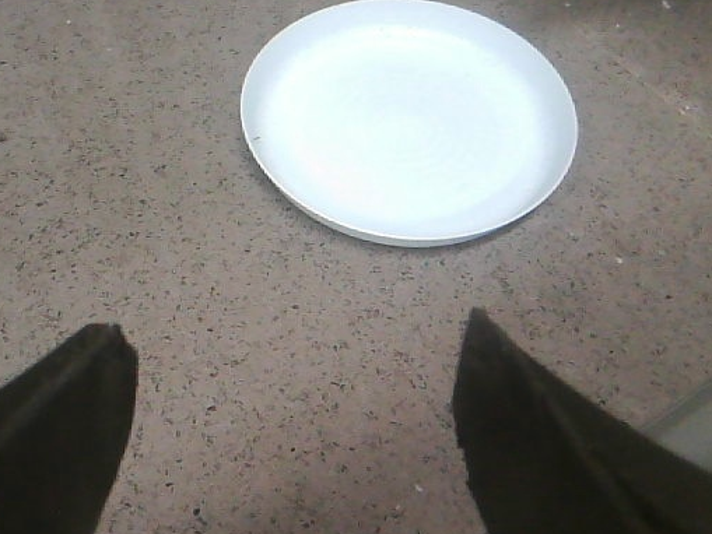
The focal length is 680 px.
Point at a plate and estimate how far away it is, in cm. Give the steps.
Position in the image: (409, 120)
Opposite edges: (242, 122), (577, 122)
Size in the image = 577 - 242 = 335 px
True size: about 18.1 cm
Depth = focal length * true size / size in the image = 680 * 18.1 / 335 = 36.7 cm
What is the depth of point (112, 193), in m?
0.364
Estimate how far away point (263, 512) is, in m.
0.272
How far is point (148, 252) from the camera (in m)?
0.343
